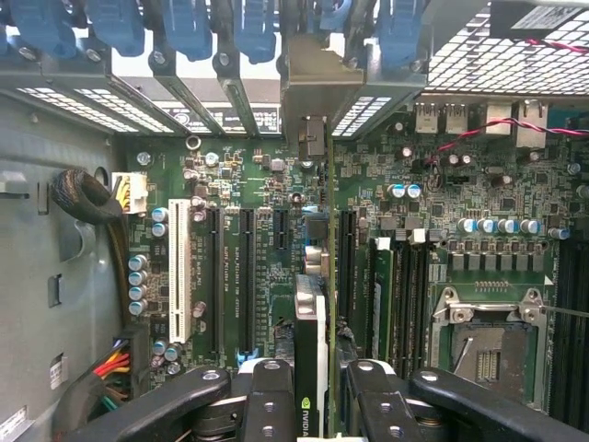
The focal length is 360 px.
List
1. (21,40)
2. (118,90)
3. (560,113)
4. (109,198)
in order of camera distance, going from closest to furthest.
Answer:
1. (21,40)
2. (118,90)
3. (109,198)
4. (560,113)

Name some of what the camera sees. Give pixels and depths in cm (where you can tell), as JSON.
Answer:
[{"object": "blue latches", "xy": [253, 28], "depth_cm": 10.1}, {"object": "motherboard", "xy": [268, 176], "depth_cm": 22.5}, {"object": "gpu", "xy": [310, 322]}, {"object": "processor socket", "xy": [488, 345], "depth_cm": 23.3}]

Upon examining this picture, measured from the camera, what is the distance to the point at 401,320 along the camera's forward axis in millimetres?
230

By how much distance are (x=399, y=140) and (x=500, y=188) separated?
0.236 ft

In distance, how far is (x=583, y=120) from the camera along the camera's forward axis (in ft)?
0.73

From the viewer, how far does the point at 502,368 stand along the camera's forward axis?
9.23 inches

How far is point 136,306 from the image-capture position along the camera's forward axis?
0.719 feet

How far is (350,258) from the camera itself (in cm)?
22.5

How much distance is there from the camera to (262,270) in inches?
8.98

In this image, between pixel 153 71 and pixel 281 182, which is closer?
pixel 153 71

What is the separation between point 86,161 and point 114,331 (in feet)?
0.34

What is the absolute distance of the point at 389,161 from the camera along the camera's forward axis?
8.89 inches

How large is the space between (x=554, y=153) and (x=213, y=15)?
227mm

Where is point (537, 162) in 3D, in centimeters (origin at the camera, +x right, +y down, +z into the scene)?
(15.5, -4.0, 22.8)

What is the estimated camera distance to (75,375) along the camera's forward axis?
18.3 cm

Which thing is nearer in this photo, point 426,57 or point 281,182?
point 426,57

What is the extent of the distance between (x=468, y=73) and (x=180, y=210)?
0.17m

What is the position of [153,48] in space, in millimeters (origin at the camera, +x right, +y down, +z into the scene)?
(-44, -55, 112)
